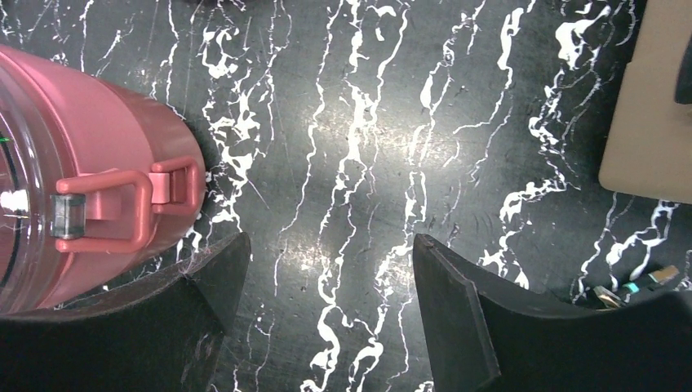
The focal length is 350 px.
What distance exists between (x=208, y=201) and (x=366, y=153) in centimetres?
14.8

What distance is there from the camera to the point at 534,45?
0.302 meters

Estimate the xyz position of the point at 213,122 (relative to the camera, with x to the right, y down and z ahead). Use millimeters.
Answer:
(-117, -68, 311)

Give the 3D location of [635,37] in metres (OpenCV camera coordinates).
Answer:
(0.248, -0.139, 0.301)

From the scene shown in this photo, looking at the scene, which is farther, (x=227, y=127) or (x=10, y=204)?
(x=227, y=127)

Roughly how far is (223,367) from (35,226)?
0.812ft

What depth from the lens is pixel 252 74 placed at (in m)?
0.307

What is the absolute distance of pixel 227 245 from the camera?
125 millimetres

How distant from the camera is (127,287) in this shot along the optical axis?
3.46 inches

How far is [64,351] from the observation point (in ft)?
0.171

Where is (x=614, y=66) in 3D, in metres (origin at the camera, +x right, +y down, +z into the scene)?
(0.232, -0.115, 0.303)

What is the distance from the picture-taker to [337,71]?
30.6 centimetres

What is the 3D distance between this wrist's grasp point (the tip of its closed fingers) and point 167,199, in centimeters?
11.9

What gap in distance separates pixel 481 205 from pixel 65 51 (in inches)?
15.38

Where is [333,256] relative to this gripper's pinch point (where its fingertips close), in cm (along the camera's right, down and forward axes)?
(-0.4, 3.4, 17.4)

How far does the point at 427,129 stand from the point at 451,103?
0.031 meters

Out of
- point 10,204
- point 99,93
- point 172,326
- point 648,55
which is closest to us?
point 172,326

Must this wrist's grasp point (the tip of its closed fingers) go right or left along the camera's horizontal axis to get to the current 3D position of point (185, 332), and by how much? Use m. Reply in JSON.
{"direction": "left", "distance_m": 0.033}

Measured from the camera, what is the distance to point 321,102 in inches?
12.16

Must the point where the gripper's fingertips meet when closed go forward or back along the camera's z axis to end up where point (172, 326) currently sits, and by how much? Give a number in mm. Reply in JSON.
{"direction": "back", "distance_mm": 66}

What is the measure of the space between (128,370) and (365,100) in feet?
0.904

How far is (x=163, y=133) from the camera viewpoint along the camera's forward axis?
245 millimetres

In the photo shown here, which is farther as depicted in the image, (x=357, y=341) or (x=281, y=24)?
(x=357, y=341)

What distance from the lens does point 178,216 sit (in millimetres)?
248

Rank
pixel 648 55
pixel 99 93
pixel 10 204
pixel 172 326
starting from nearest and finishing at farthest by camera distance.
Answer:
pixel 172 326, pixel 10 204, pixel 99 93, pixel 648 55

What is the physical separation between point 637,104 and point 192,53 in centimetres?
36.4

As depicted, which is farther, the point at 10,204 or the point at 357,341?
the point at 357,341
